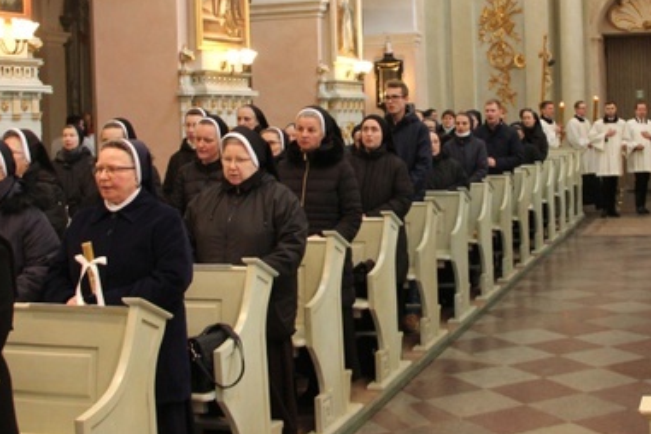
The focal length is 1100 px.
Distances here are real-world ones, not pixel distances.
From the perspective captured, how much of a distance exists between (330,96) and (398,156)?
270 inches

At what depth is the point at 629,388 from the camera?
6.64 metres

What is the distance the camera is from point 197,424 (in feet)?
16.2

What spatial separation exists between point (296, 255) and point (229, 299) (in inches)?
17.2

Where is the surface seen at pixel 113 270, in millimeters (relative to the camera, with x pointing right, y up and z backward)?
(-840, -212, -4520)

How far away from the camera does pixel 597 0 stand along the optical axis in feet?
62.6

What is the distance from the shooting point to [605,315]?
9.01m

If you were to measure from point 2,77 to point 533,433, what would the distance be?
190 inches

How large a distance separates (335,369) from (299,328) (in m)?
0.30

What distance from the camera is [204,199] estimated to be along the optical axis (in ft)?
18.9

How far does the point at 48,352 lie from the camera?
426 centimetres

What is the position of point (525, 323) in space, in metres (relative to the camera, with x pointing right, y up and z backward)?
(1.60, -0.86, -8.76)

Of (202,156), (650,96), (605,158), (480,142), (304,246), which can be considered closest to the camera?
(304,246)

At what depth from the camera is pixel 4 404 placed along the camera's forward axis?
3553mm

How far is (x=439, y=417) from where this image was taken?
6215 millimetres

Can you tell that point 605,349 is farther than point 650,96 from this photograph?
No

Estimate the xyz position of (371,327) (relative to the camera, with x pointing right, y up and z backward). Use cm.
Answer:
(31, -73, -735)

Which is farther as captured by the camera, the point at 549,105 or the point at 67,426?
the point at 549,105

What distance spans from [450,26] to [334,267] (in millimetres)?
14355

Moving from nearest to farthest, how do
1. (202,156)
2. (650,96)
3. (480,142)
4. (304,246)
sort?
(304,246) < (202,156) < (480,142) < (650,96)

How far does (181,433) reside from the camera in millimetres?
4525

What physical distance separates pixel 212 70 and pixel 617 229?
649 centimetres
